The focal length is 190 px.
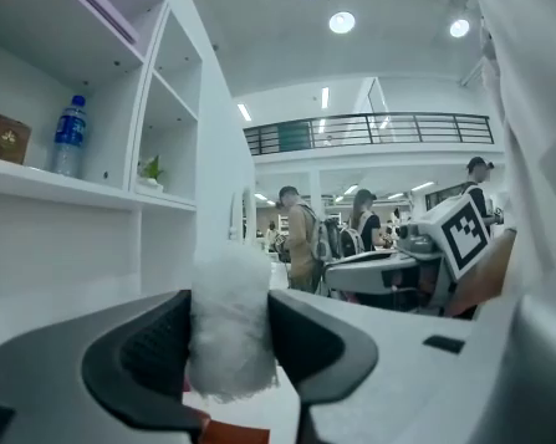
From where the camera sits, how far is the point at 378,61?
145.65 inches

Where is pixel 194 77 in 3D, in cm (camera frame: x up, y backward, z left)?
(55.8, -54.5, 29.3)

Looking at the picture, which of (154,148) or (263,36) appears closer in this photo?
(154,148)

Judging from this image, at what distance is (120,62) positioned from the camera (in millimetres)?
228

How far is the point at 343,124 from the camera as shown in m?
4.21

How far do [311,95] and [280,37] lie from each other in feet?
5.64

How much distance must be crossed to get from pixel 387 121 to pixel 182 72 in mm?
5061

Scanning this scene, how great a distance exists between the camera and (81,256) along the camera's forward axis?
0.33 metres

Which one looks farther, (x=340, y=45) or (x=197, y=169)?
(x=340, y=45)

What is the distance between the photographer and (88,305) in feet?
1.12

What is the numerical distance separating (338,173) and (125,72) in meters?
4.58

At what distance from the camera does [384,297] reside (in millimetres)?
204

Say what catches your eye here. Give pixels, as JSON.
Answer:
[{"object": "water bottle", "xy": [70, 134]}]

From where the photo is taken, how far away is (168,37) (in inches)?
15.67

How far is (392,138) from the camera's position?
4.15 metres

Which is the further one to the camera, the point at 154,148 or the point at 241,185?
the point at 241,185

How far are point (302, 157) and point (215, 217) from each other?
11.223 feet

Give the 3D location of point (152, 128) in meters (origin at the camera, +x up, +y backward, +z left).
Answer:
(0.343, -0.529, 0.446)
